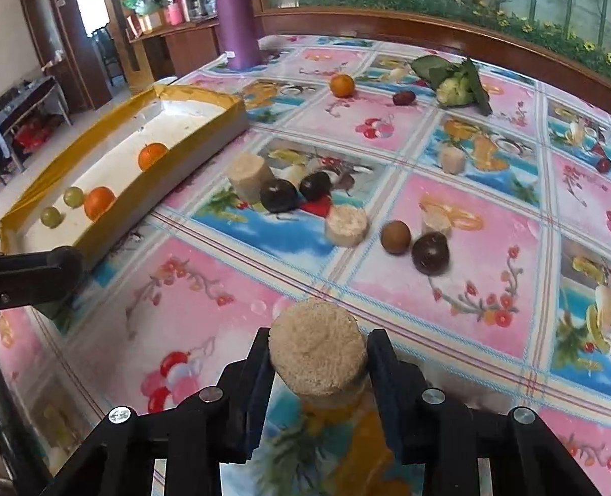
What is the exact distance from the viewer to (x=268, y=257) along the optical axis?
8.35 inches

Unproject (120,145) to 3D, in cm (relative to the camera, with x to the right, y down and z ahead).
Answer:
(-25.2, -14.0, 35.1)

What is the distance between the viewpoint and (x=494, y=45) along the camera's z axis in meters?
0.796

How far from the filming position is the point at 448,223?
200 millimetres

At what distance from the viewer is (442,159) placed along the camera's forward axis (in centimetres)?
24.5

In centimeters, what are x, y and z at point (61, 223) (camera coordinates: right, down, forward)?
(-27.7, -3.0, 27.1)

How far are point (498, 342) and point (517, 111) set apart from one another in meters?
0.351

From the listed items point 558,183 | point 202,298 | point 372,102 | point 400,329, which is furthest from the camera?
point 372,102

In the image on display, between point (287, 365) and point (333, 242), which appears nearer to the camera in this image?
point (287, 365)

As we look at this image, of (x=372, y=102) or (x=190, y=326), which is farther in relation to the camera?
(x=372, y=102)

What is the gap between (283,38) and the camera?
1.833ft

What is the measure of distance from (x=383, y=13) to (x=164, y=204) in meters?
1.192

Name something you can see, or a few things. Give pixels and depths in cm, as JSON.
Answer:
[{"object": "orange", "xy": [341, 85], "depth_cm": 34.6}, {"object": "beige cut chunk", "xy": [314, 355], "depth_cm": 10.2}, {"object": "brown fruit", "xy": [396, 236], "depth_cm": 19.1}]

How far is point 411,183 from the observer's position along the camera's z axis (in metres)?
0.244

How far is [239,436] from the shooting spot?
0.214 ft

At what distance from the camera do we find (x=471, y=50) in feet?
2.852

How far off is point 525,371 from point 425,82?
40.5 cm

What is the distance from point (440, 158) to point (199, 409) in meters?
0.261
